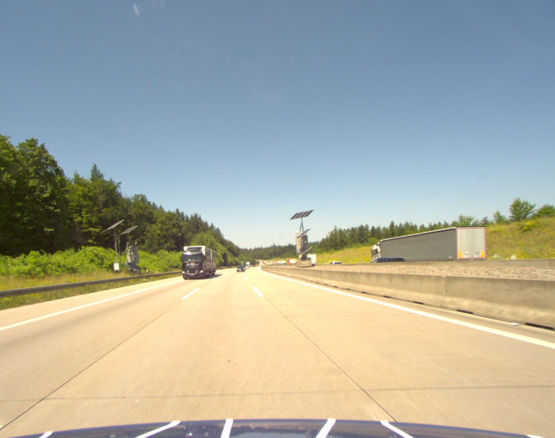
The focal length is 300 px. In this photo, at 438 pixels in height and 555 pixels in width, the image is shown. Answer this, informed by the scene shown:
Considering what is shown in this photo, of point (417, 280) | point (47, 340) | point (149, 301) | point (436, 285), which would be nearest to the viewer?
point (47, 340)

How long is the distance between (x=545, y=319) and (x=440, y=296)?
3.16 m

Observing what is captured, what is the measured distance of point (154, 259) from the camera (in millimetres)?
53533

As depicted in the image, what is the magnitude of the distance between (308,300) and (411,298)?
12.8ft

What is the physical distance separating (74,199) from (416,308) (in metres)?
74.7

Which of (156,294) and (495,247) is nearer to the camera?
(156,294)

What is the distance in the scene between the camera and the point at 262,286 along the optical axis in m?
21.3

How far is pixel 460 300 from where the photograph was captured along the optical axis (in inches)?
371

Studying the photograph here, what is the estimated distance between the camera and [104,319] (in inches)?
338

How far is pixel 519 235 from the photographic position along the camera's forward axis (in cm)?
4127

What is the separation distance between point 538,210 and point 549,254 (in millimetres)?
13891

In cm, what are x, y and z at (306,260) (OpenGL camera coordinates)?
(297, -484, -3474)

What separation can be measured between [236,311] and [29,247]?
37.5m

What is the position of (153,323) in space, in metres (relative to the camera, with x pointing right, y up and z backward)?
(-3.67, -3.05, -8.06)

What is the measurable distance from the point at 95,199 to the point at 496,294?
75440 millimetres

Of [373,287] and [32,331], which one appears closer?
[32,331]

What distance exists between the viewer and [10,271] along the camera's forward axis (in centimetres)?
1688

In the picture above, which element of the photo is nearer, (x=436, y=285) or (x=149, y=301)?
(x=436, y=285)

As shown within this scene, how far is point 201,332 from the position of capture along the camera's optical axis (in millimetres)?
6898

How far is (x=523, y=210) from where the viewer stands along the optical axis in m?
45.8

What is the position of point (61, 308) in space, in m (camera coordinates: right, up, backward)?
(-9.22, -3.72, -11.14)

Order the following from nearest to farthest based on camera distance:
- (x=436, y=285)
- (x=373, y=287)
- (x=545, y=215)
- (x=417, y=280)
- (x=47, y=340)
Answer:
(x=47, y=340) < (x=436, y=285) < (x=417, y=280) < (x=373, y=287) < (x=545, y=215)

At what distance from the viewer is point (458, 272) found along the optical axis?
12.6 metres
